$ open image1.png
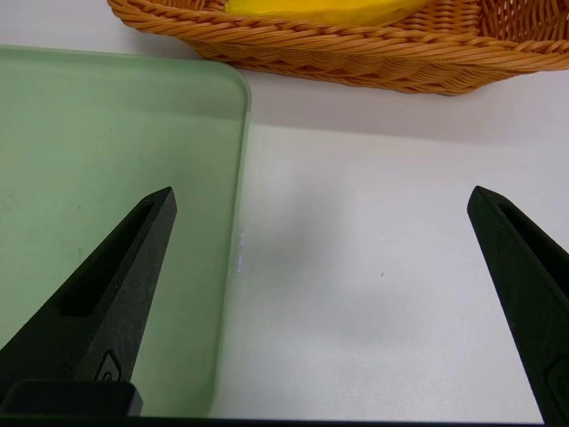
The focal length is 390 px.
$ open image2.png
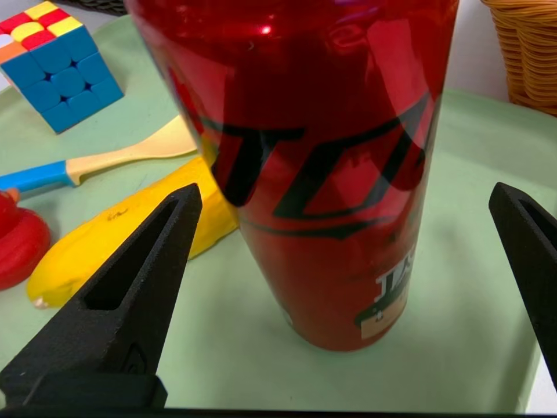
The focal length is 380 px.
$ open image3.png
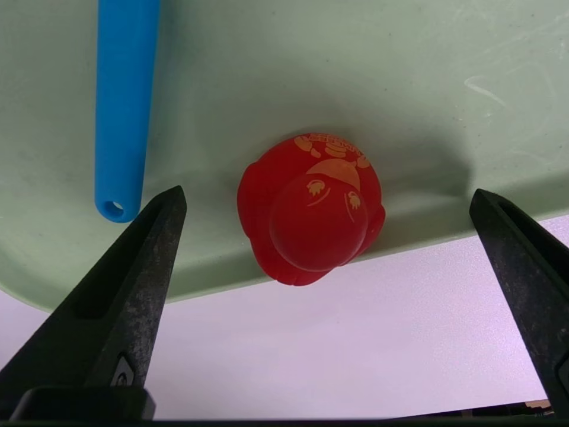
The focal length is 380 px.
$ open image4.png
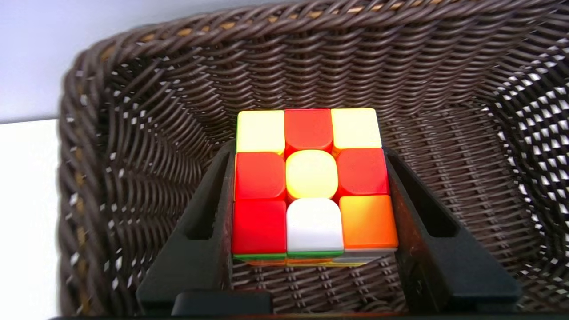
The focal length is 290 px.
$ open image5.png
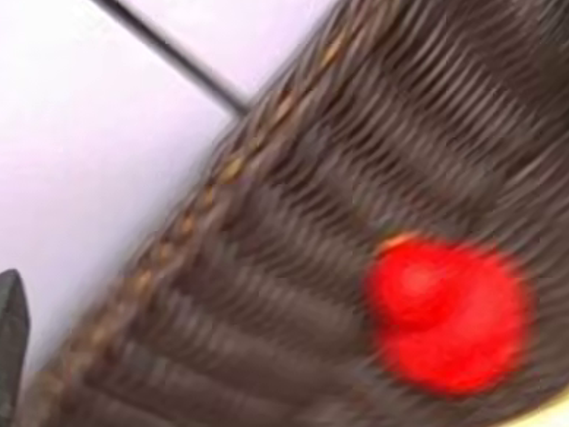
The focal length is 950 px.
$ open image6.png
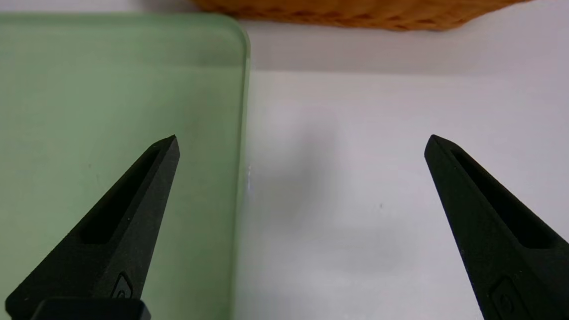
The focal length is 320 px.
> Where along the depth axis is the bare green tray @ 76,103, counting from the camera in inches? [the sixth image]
~10.2 inches
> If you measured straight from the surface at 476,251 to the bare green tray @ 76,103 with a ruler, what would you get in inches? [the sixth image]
~11.5 inches
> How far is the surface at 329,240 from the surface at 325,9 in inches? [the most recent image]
~6.8 inches
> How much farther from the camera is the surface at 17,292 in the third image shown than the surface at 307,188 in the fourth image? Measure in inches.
2.0 inches
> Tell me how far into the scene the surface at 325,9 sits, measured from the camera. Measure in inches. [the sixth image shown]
~9.5 inches
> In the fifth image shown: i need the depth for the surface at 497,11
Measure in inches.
~11.3 inches
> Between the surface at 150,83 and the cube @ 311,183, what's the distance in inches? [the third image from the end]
~3.7 inches
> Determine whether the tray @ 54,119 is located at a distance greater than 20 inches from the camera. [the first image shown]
Nope
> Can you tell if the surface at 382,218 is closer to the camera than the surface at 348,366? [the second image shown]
Yep
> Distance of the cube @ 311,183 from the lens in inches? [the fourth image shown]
~4.4 inches
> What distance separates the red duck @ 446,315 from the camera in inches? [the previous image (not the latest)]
~11.7 inches
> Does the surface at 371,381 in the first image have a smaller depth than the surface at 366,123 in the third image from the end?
Nope
